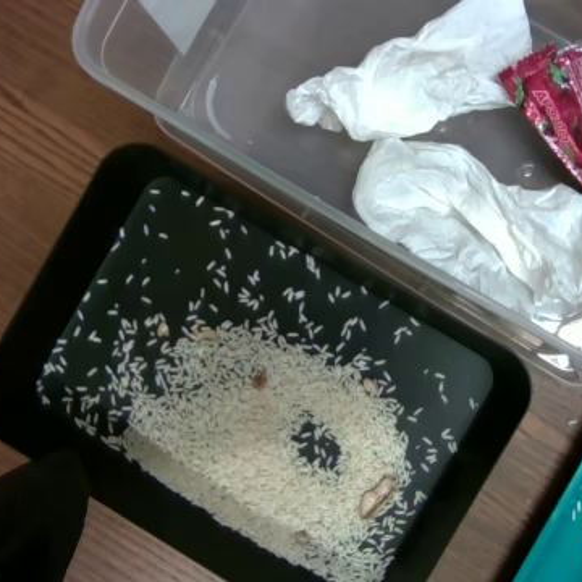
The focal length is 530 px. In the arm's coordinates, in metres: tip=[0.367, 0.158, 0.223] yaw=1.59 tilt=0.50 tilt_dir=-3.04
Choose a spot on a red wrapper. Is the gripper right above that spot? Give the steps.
Red wrapper: pixel (561, 83)
Where the gripper would land: (355, 363)
Offset right in the picture ≈ 0.110 m
Offset up in the picture ≈ 0.155 m
Picture right, in the arm's axes = (cos(yaw), sin(yaw)) = (cos(1.59), sin(1.59)) = (-0.019, 1.000)
Picture up, in the arm's axes = (-sin(yaw), cos(yaw)) = (-1.000, -0.019)
Move = offset right × picture right + offset up × picture up = 0.110 × (-0.019, 1.000) + 0.155 × (-1.000, -0.019) = (-0.157, 0.107) m
Goal = tip + move = (0.367, 0.158) + (-0.157, 0.107) = (0.210, 0.265) m
Distance to move = √((-0.157)² + 0.107²) = 0.190 m
Lined up (within 0.02 m)? 0.190 ≥ 0.02, so no
